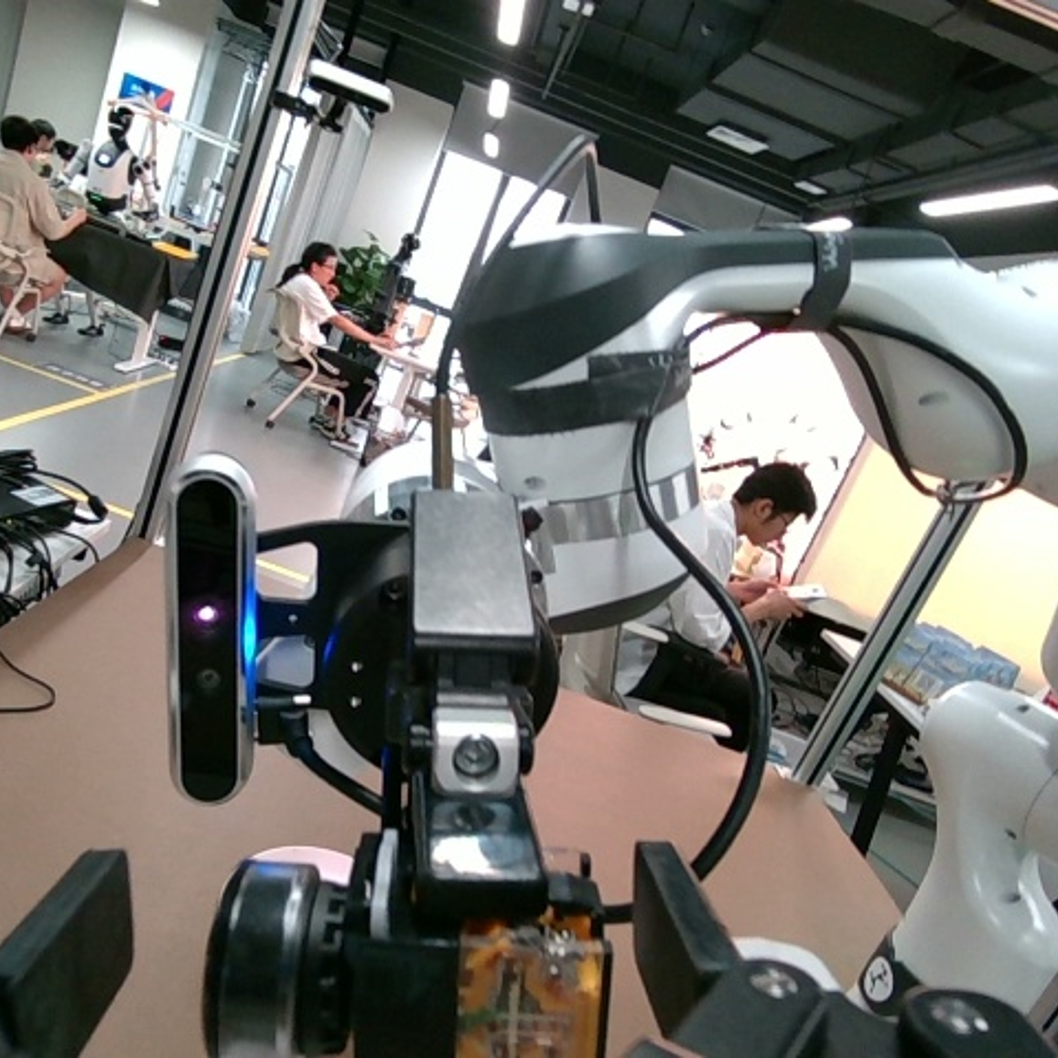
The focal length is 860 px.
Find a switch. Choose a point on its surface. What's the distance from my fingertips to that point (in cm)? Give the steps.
Where the fingertips would meet: pixel (387, 861), depth ≈ 16.4 cm
Switch: pixel (527, 984), depth ≈ 17.0 cm
Forward = object depth − fingertip depth = 17.0 − 16.4 = 0.6 cm
Right of the fingertips ≈ 2.8 cm
Down from the fingertips ≈ 2.7 cm
Straight-line distance = √(forward² + right² + down²) = √(0.6² + 2.8² + 2.7²) = 3.9 cm
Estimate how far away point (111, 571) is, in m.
1.250
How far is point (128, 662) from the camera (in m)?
1.043
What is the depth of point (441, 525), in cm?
27.4
